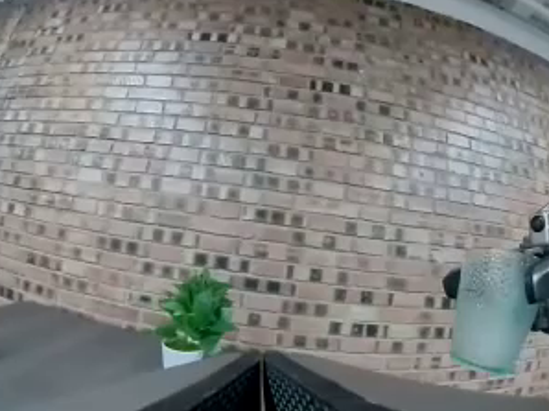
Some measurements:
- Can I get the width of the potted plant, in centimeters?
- 15.9 cm.
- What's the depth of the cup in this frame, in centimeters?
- 16.7 cm.
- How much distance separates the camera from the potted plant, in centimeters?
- 62.9 cm.
